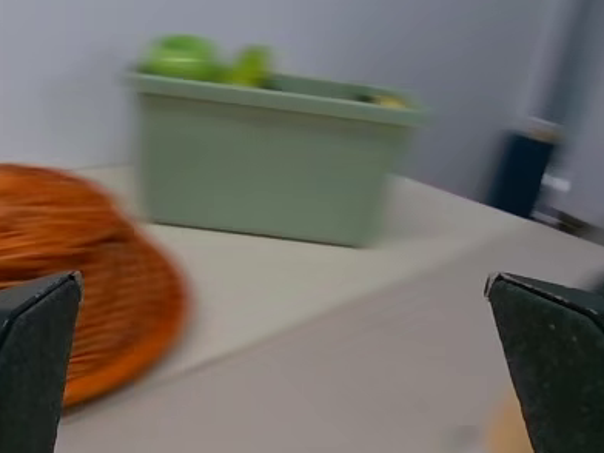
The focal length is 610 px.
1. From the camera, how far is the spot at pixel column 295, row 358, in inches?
approx. 16.6 inches
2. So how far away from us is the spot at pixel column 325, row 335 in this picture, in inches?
approx. 18.1 inches
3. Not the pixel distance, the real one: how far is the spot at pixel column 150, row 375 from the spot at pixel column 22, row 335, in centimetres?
approx. 31.7 centimetres
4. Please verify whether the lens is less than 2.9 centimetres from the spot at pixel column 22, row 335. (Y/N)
N
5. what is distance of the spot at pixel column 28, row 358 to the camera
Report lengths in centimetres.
approx. 7.4 centimetres
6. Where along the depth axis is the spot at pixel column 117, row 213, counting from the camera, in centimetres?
approx. 43.0 centimetres
